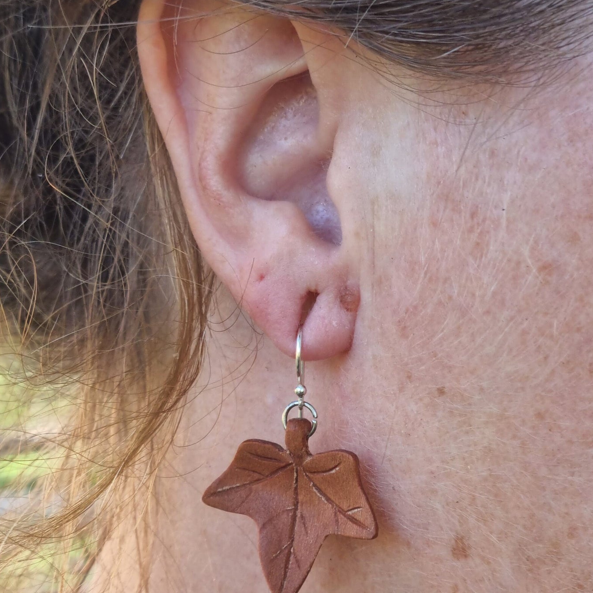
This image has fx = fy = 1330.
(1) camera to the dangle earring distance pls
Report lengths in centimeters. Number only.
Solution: 20.7
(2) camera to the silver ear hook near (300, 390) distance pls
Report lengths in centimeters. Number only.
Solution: 21.0
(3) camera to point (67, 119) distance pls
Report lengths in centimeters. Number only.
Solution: 22.5
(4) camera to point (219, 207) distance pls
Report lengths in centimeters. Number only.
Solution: 20.9
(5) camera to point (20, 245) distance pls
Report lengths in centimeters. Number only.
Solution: 23.6
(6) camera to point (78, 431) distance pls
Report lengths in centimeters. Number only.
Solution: 23.8
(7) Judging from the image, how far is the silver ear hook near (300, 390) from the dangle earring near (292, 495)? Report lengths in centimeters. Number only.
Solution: 1.7
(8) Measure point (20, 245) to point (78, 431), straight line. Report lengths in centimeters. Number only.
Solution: 3.4
